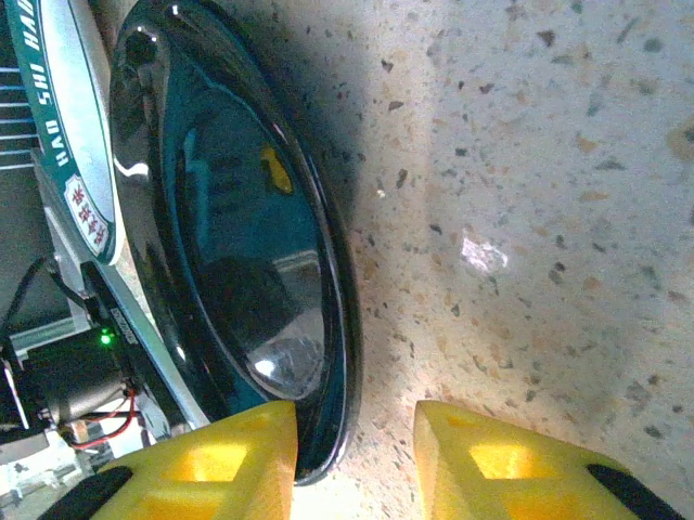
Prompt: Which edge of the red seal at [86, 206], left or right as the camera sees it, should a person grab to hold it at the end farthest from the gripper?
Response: Left.

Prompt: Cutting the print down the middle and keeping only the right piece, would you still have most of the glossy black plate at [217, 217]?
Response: No.

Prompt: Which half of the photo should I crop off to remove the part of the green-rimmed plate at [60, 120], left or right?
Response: Left.

